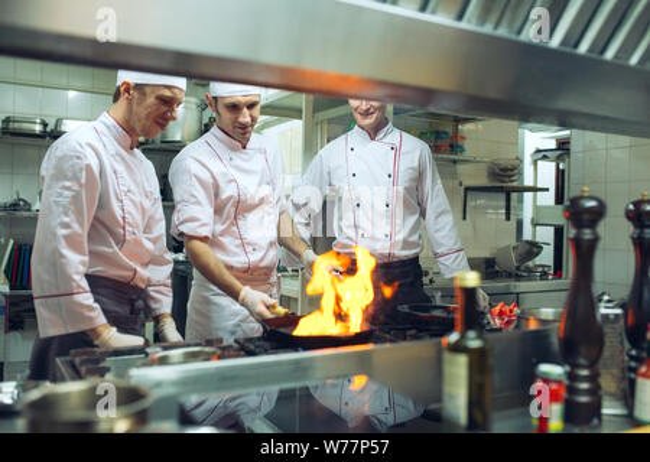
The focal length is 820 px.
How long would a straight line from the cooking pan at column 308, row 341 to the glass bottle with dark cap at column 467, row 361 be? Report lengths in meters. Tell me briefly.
Looks like 0.48 metres.

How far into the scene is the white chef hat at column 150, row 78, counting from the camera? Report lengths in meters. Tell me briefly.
Estimated at 2.47 metres.

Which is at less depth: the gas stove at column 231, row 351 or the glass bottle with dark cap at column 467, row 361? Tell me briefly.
Closer: the glass bottle with dark cap

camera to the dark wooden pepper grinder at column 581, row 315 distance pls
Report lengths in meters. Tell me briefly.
The camera is 1.64 metres from the dark wooden pepper grinder at column 581, row 315.

